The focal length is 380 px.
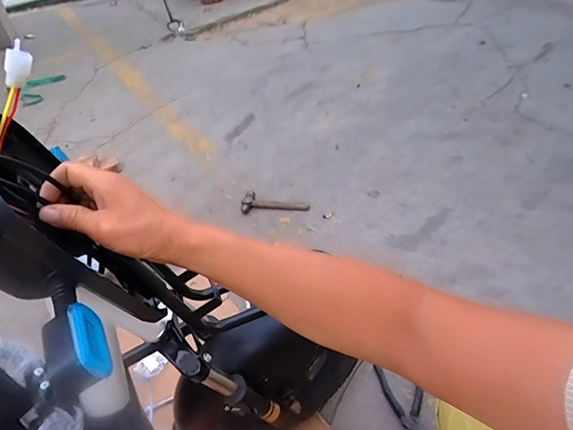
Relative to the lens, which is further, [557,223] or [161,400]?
[557,223]

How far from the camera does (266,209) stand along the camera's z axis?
4.387 ft

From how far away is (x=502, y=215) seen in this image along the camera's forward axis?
1247 millimetres

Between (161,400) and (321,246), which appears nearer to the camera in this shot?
(161,400)

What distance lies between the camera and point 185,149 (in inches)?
67.48

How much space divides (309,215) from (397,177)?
0.380 metres

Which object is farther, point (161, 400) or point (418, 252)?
point (418, 252)

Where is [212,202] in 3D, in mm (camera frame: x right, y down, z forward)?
(-283, -47, 1428)

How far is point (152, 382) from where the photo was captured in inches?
34.36

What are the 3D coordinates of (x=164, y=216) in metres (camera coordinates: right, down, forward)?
(-0.111, 0.001, 0.339)

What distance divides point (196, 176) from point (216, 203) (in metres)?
0.199

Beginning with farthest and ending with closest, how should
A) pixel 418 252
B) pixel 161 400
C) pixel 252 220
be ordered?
pixel 252 220, pixel 418 252, pixel 161 400

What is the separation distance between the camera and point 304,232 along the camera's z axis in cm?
127.4

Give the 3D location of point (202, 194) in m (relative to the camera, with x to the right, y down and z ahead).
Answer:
(-0.329, -0.081, 1.470)

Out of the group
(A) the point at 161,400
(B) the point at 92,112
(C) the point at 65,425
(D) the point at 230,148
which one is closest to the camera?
(C) the point at 65,425

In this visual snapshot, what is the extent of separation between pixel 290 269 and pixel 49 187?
22.2 cm

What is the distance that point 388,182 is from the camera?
4.607 feet

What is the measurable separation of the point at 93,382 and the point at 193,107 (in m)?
1.708

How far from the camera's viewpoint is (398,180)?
140.7cm

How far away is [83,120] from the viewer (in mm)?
2022

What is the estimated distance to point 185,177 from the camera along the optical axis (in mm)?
1542

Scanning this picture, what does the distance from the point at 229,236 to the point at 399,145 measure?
1.400m

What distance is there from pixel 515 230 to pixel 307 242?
0.644m
